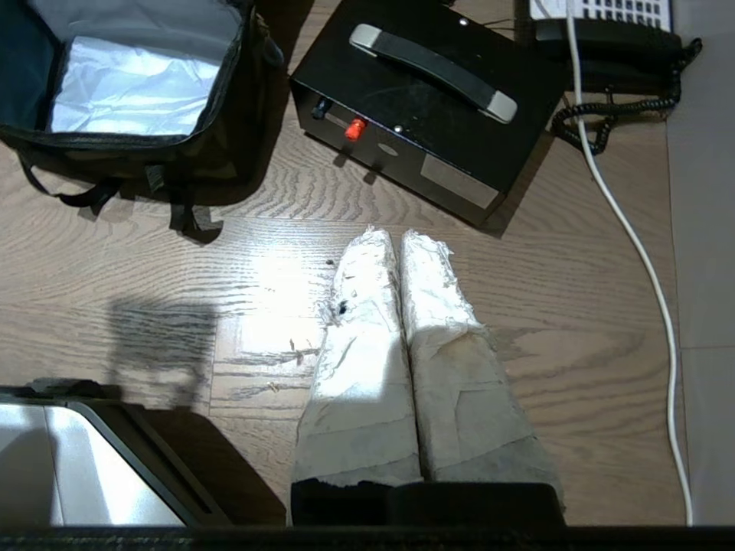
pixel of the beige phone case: no beige phone case in view
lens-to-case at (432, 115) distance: 549 millimetres
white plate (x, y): can't see any white plate
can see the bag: yes
